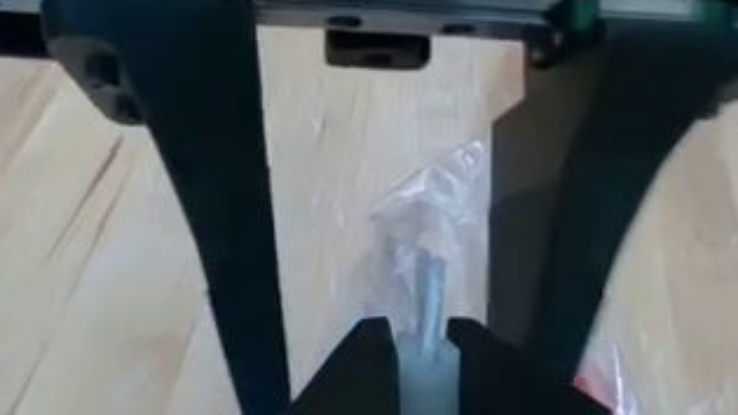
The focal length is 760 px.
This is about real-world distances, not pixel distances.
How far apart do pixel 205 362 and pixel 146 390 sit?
21 mm

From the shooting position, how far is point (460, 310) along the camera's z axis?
0.278 metres

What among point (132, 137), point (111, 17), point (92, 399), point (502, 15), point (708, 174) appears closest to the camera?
point (111, 17)

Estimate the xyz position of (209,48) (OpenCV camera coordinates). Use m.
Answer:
(-0.022, -0.022, 0.107)

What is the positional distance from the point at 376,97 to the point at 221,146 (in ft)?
0.805

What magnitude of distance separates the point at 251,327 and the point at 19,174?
0.683 feet

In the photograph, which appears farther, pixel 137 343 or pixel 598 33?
pixel 137 343

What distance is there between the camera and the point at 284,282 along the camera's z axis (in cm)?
27.7

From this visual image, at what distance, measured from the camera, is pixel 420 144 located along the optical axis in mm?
337

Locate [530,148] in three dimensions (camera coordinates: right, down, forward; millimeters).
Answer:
(30, -11, 143)

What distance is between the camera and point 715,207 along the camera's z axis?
34.4cm

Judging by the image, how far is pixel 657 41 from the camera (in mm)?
115

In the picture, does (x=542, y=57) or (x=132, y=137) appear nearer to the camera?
(x=542, y=57)

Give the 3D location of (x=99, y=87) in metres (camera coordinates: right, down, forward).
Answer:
(-0.046, -0.020, 0.129)

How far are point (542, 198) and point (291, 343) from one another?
0.486 feet

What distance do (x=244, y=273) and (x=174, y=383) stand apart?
0.472 ft

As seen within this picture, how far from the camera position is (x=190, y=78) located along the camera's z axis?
108 mm

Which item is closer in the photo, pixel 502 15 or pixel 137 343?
pixel 502 15

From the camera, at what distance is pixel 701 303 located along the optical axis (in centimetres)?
30.6

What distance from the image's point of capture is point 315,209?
0.988 feet

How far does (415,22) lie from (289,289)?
0.158 m

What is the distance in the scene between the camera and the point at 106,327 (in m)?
0.251

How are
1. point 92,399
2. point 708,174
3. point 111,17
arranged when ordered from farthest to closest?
point 708,174 > point 92,399 > point 111,17
